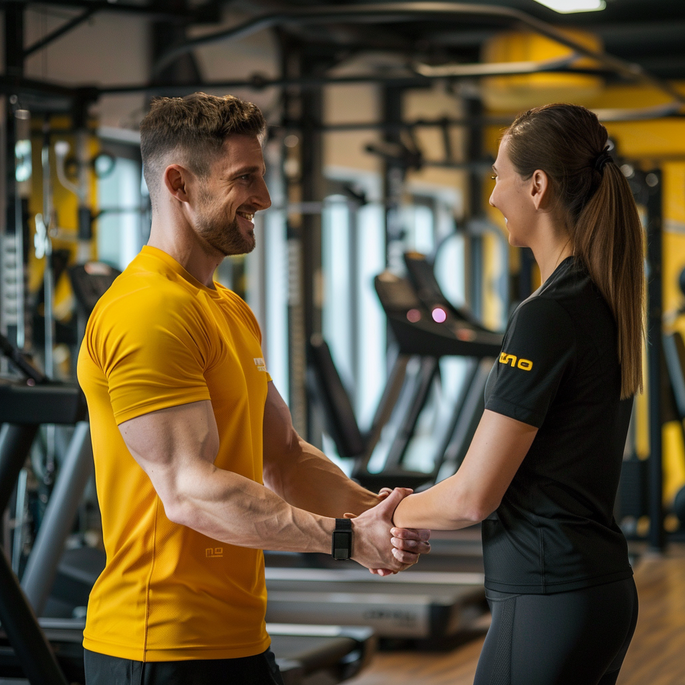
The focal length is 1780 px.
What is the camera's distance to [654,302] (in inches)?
426

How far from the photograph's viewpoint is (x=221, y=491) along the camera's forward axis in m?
2.67

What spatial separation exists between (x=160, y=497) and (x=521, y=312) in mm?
616

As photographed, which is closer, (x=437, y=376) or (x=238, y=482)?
(x=238, y=482)

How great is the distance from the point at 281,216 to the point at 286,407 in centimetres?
1007

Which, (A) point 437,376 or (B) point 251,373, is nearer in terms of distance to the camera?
(B) point 251,373

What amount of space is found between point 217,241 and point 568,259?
0.64 m

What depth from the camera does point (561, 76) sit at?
14.3m

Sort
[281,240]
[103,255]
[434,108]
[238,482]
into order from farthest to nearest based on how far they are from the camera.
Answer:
[434,108] → [281,240] → [103,255] → [238,482]

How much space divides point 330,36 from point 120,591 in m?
11.3

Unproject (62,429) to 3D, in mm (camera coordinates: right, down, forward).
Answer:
(-1342, 415, 8515)

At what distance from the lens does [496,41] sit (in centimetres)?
1372

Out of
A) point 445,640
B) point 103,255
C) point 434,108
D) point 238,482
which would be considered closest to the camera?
point 238,482

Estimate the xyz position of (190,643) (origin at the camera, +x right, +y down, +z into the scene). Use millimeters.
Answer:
(-233, 463, 2732)

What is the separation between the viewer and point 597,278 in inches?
107

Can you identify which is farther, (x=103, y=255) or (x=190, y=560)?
(x=103, y=255)

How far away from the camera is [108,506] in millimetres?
2801

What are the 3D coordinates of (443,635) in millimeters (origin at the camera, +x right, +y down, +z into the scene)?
(429, 1240, 7513)

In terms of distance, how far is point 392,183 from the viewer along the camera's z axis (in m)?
11.7

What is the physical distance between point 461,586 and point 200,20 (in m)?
3.53

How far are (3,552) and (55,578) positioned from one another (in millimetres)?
1867

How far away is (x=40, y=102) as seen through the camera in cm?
885

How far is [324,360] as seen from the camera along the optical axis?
10.1 metres
